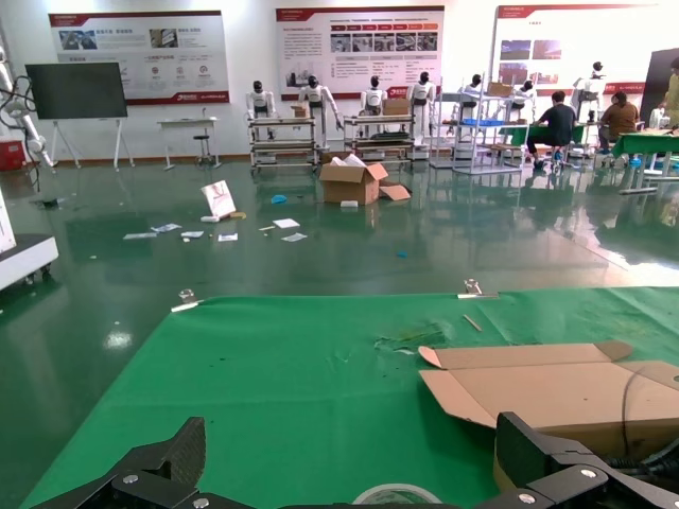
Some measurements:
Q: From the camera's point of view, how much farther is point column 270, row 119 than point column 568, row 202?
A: roughly 1.12 m
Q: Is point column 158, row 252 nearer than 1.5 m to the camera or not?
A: no
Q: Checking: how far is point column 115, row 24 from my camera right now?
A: roughly 5.31 m
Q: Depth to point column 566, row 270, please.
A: roughly 2.77 m
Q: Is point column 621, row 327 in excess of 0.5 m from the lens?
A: yes
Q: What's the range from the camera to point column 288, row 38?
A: roughly 5.58 m
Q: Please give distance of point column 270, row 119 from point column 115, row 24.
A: roughly 2.33 m
